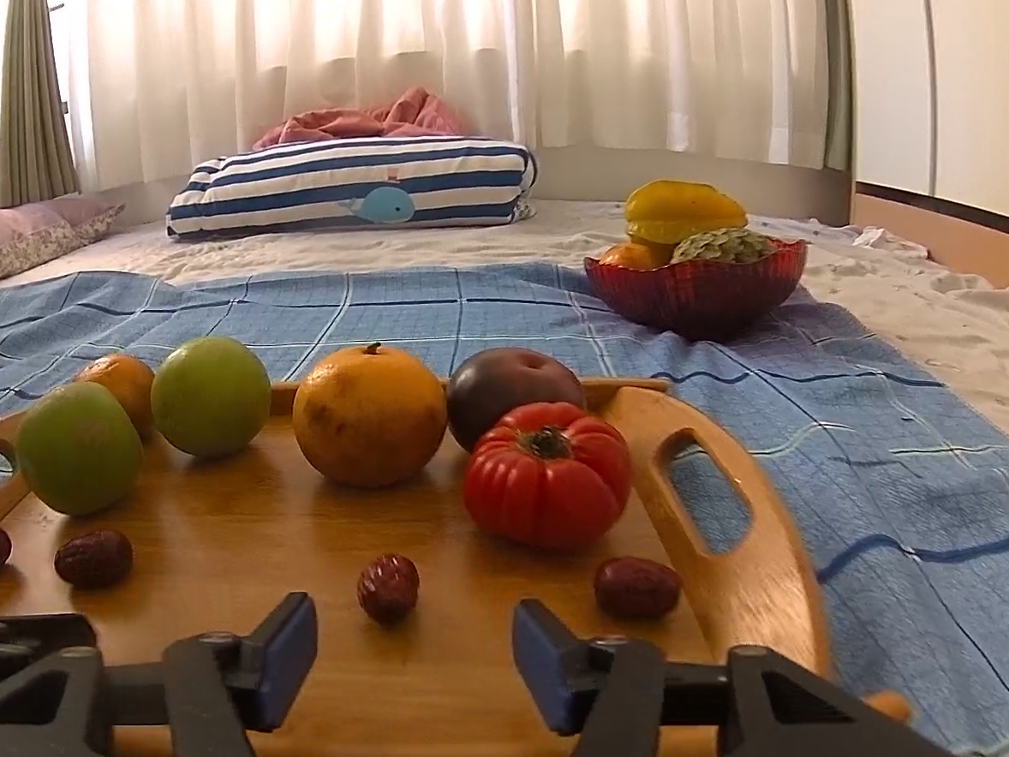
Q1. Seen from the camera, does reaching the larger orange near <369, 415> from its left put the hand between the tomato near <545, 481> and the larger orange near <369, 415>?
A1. no

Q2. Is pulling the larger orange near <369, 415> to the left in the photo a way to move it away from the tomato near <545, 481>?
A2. yes

